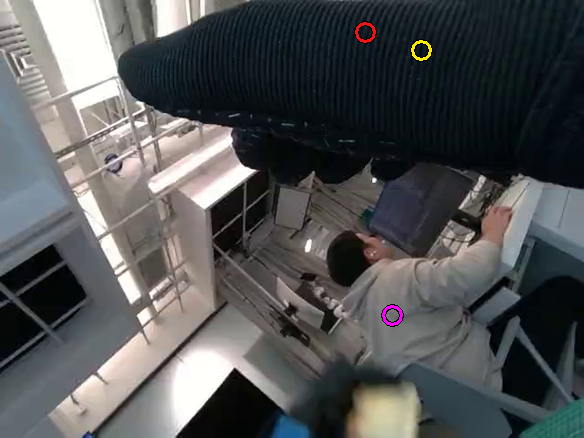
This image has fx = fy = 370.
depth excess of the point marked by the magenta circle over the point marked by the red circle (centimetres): 101.3
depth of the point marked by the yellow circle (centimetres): 6.1
